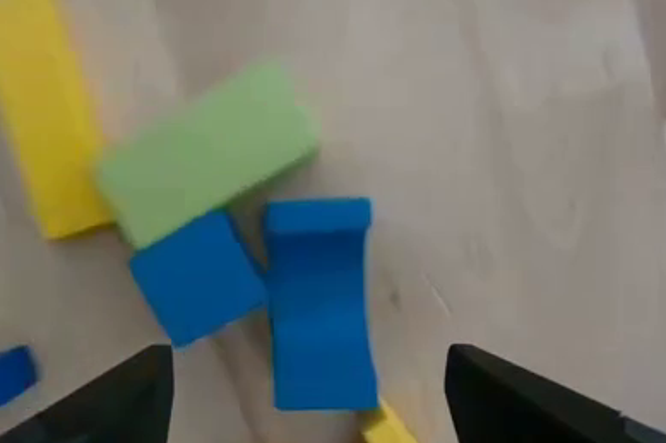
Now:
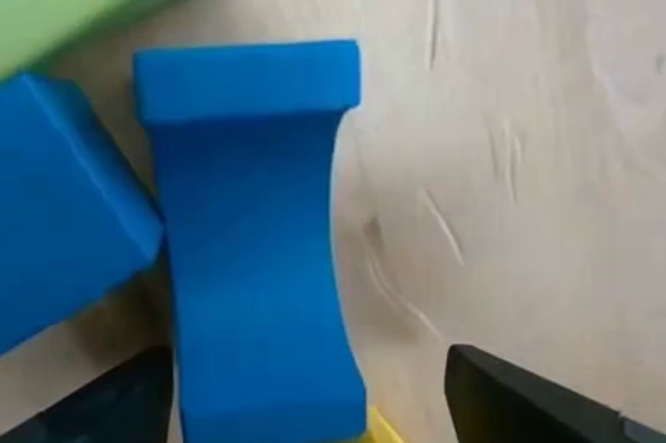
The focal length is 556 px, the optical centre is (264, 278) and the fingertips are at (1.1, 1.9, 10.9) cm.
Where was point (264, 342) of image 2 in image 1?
[322, 346]
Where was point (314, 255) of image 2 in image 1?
[348, 303]
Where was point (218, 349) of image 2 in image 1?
[298, 348]
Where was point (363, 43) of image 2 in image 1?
[376, 196]
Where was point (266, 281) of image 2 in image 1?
[325, 314]
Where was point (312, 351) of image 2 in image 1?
[348, 353]
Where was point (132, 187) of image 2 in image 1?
[255, 266]
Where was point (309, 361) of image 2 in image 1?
[346, 358]
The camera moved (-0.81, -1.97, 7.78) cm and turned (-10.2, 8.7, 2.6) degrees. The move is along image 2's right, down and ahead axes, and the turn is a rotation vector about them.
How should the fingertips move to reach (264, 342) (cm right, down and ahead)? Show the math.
In image 1: (322, 346)
Lens distortion: small
With the camera's turn undone = (322, 346) rotated by (10.2, -8.7, -2.6) degrees = (238, 246)
Parallax in y = 246 - 342 = -96 px
Pixels from centre = 246 - 278 = -32 px
Depth = (focal length * move down - pixels from centre * move ahead) / parallax = (556 * (-1.97) - (-32) * 7.78) / (-96) = (-1095.32 - (-248.96)) / (-96) = -846.36 / (-96) = 8.8 cm
Right of the camera = (x - centre x) * depth / focal length = (264 - 264) * 8.8 / 556 = 0.0 cm
Down from the camera = (y - centre y) * depth / focal length = (342 - 278) * 8.8 / 556 = 1.0 cm
Offset = (right, down, depth) - fingertips = (0.0, 1.0, 8.8) - (1.1, 1.9, 10.9) = (-1.1, -0.9, -2.1) cm
Between the fingers? maybe
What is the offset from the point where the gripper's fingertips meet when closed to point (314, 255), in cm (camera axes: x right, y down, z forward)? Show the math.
In image 1: (348, 303)
Lens distortion: small
With the camera's turn undone = (348, 303) rotated by (10.2, -8.7, -2.6) degrees = (262, 202)
Parallax in y = 202 - 255 = -53 px
Pixels from centre = 202 - 278 = -76 px
Depth = (focal length * move down - pixels from centre * move ahead) / parallax = (556 * (-1.97) - (-76) * 7.78) / (-53) = (-1095.32 - (-591.28)) / (-53) = -504.04 / (-53) = 9.5 cm
Right of the camera = (x - centre x) * depth / focal length = (314 - 264) * 9.5 / 556 = 0.9 cm
Down from the camera = (y - centre y) * depth / focal length = (255 - 278) * 9.5 / 556 = -0.4 cm
Offset = (right, down, depth) - fingertips = (0.9, -0.4, 9.5) - (1.1, 1.9, 10.9) = (-0.2, -2.3, -1.4) cm
Between the fingers? no
